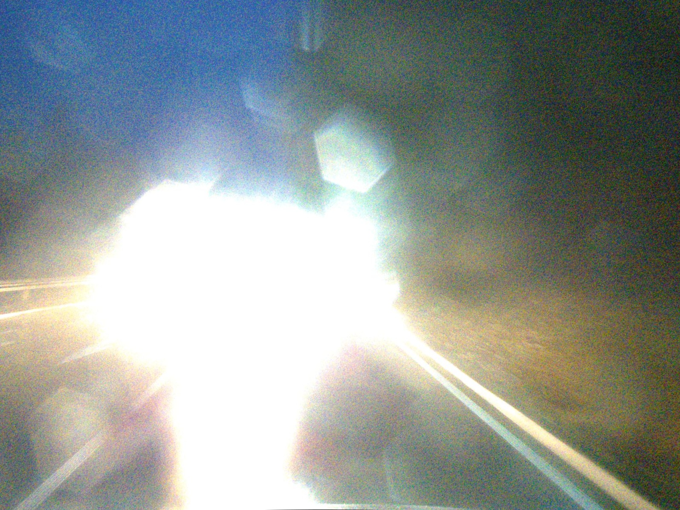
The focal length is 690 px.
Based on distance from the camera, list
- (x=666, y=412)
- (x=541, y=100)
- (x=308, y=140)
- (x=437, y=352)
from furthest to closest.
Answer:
(x=308, y=140)
(x=541, y=100)
(x=437, y=352)
(x=666, y=412)

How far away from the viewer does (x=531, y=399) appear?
23.4 ft

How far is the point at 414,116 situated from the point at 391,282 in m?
8.38

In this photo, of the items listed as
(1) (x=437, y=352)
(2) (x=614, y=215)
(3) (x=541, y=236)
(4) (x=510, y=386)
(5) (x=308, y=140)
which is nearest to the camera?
(4) (x=510, y=386)

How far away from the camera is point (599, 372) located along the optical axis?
7.87m

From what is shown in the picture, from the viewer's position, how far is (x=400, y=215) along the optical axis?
4078 cm

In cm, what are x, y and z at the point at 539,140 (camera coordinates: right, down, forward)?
(503, -277, 1751)

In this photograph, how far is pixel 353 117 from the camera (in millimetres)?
32764

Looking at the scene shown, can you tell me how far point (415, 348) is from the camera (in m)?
11.4

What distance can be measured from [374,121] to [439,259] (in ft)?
41.2

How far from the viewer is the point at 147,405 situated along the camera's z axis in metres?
7.11

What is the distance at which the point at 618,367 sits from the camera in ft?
25.4

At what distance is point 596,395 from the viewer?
23.7 feet

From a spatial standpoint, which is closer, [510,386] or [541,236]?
[510,386]

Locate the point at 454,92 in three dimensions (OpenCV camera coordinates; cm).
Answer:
(356, -484, 2153)

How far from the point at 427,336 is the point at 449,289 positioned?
3.01 meters

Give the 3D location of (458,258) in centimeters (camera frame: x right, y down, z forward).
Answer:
(321, 9, 1863)

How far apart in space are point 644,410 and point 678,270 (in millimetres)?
2976

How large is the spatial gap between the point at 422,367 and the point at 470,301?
4.78 meters

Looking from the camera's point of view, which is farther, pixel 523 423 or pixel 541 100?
pixel 541 100

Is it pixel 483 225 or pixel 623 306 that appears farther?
pixel 483 225

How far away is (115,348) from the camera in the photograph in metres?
11.5

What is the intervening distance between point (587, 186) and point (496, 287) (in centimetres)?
420
